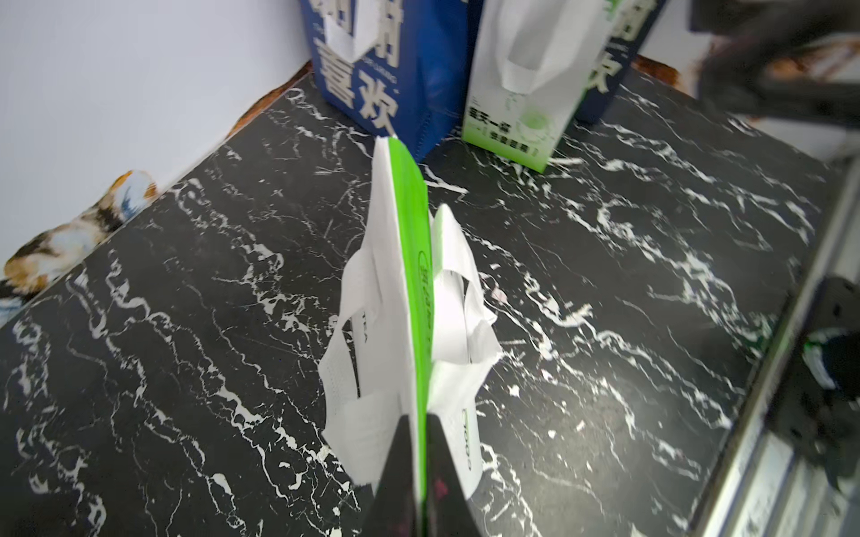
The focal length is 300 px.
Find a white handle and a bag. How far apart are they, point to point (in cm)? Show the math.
White handle: pixel (350, 47), depth ~ 31.4 cm
Bag: pixel (542, 40), depth ~ 26.7 cm
Gap in the image plane ~ 18.3 cm
Depth gap = 31.4 - 26.7 = 4.7 cm
Straight-line distance = sqrt(gap in the image plane**2 + depth gap**2) = sqrt(18.3**2 + 4.7**2) = 18.9 cm
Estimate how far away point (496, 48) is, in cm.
28.9
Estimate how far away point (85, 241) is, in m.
0.40
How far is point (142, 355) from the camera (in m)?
0.34
